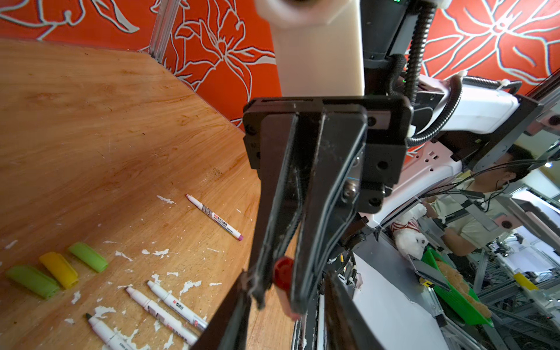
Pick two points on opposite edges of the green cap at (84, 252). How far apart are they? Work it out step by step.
Actual size ≈ 4.4 cm
Opposite edges: (73, 244), (105, 268)
Size in pixels = √((105 - 73)² + (268 - 244)²) = 40 px
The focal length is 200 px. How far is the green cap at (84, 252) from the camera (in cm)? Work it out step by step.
Depth = focal length × actual size / size in pixels = 200 × 4.4 / 40 = 22.0 cm
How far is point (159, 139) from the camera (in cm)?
42.6
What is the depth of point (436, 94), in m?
0.209
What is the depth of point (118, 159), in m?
0.338
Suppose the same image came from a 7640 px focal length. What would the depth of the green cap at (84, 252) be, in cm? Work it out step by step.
Depth = focal length × actual size / size in pixels = 7640 × 4.4 / 40 = 840.4 cm
